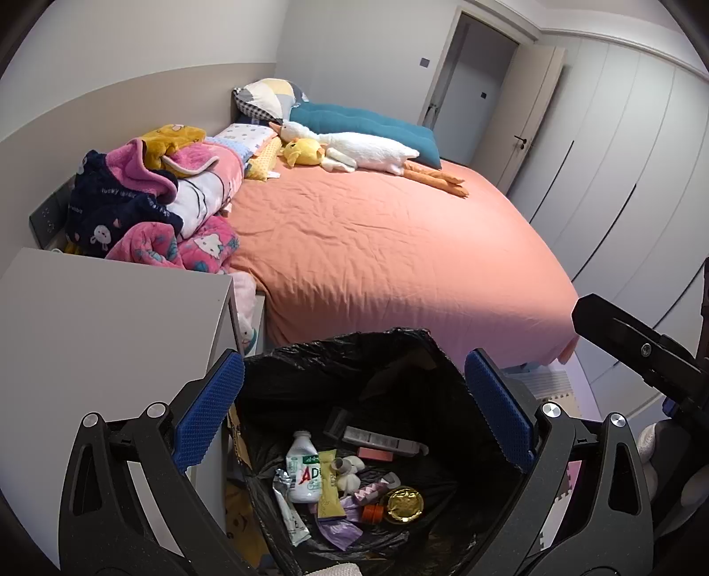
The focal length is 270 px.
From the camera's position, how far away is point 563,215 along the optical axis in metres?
1.56

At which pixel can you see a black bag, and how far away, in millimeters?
[310, 368], 375 millimeters

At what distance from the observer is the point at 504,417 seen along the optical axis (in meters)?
0.07

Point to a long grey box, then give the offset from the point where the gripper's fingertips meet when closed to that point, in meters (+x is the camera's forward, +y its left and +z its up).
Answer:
[380,439], offset (0.327, -0.047, -0.262)

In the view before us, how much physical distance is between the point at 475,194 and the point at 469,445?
1520 millimetres

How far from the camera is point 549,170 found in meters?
1.68

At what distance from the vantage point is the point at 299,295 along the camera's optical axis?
725 mm

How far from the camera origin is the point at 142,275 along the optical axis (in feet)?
0.87

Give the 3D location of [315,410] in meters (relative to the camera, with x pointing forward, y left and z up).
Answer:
(0.463, 0.076, -0.235)

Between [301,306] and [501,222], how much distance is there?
1.17 metres

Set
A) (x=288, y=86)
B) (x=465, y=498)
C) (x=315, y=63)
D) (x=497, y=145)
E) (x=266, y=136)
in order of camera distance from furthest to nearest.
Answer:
(x=497, y=145) > (x=315, y=63) > (x=288, y=86) > (x=266, y=136) > (x=465, y=498)

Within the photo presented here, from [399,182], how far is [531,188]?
4.800 feet

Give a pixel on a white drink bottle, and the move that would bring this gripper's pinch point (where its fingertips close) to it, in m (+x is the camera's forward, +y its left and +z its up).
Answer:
(303,472), offset (0.241, 0.087, -0.282)

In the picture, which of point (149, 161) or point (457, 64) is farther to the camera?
point (457, 64)

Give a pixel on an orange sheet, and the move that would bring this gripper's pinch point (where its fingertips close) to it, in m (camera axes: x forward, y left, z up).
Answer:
(389, 248), offset (0.787, -0.114, 0.151)

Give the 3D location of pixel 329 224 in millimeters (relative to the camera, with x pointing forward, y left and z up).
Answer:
(932, 94, 204)

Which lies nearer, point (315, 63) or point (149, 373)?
point (149, 373)

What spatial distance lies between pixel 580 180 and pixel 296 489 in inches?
88.58

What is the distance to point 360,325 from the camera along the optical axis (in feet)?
2.62

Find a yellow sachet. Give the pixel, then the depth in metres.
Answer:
[330, 488], 0.361 metres

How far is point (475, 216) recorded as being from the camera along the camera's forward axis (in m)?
1.27

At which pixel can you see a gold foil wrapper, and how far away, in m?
[403,505], 0.357 m

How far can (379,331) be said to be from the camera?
820mm
